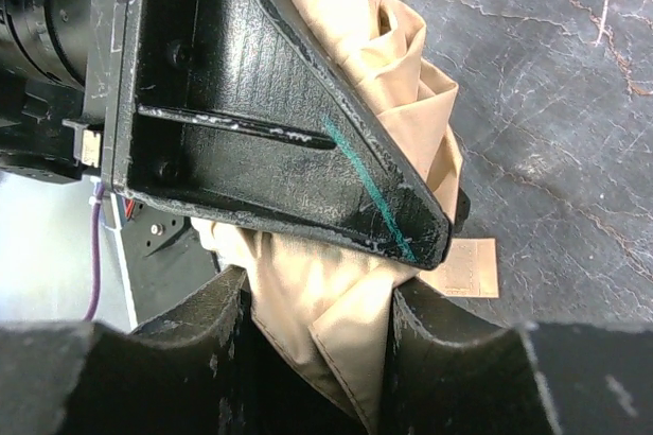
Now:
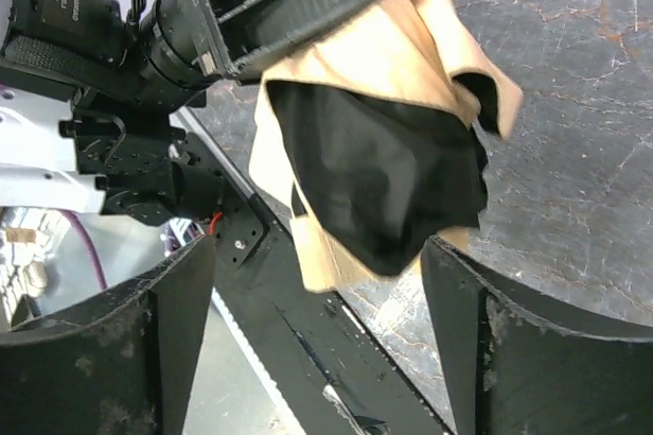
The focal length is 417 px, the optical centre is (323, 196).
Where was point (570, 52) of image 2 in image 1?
[647, 163]
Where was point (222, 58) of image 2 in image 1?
moved
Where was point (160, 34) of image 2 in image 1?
moved
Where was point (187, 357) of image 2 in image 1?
on the gripper
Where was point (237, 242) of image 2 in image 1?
[154, 227]
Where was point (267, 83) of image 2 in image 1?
moved
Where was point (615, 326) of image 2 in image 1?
on the gripper
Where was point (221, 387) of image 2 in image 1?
hidden
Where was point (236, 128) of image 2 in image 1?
hidden
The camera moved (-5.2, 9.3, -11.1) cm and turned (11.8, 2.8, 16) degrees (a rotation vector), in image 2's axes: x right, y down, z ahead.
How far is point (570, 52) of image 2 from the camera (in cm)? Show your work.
Match in image 1: (647, 163)
Lens distortion: small
Without the rotation = (647, 163) rotated by (-11.8, -2.8, -16) degrees = (602, 166)
Parallax in y = 166 - 52 = 114 px
Pixels from centre = 166 - 196 = -30 px
Depth = (focal length * move down - pixels from centre * move ahead) / parallax = (417 * 9.3 - (-30) * (-11.1)) / 114 = (3878.1 - 333) / 114 = 3545.1 / 114 = 31.1 cm
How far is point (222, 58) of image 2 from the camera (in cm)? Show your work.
Match in image 1: it moved, so can't triangulate
Depth ≈ 18.9 cm
